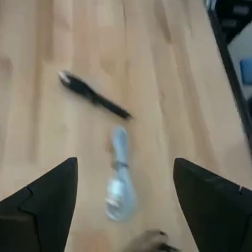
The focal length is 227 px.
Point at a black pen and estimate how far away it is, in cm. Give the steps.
Location: (94, 98)
Endpoints: (59, 73), (125, 119)
Size in pixels = √((125 − 59)² + (119 − 73)²) = 80 px
Real size ≈ 13.1 cm
Distance = focal length × real size ÷ size in pixels = 227 × 13.1 ÷ 80 = 37.2 cm
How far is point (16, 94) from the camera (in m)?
0.346
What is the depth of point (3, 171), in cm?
29.6
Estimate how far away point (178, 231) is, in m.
0.320
